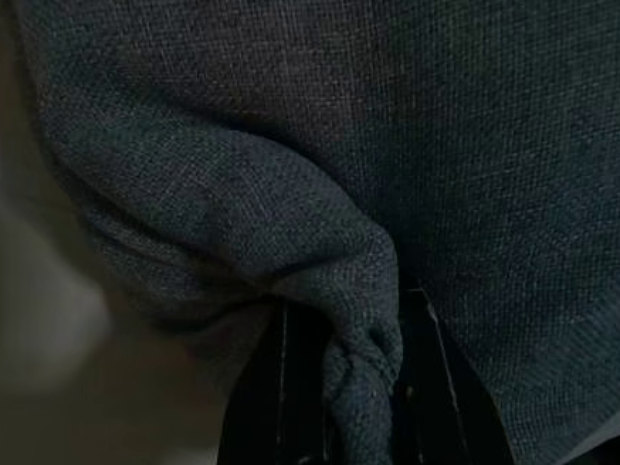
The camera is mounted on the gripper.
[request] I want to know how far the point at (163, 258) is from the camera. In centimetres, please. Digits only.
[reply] 9.2
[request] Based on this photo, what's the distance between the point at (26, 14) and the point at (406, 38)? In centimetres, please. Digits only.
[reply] 5.0
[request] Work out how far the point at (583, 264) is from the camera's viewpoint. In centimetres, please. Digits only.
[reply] 9.0
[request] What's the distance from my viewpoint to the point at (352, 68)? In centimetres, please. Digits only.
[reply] 8.0
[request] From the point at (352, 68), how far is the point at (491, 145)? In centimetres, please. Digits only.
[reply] 2.2
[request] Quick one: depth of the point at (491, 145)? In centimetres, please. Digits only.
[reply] 8.1
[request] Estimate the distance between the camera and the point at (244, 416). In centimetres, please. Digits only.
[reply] 6.9
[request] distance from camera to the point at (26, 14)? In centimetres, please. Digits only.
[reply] 7.6
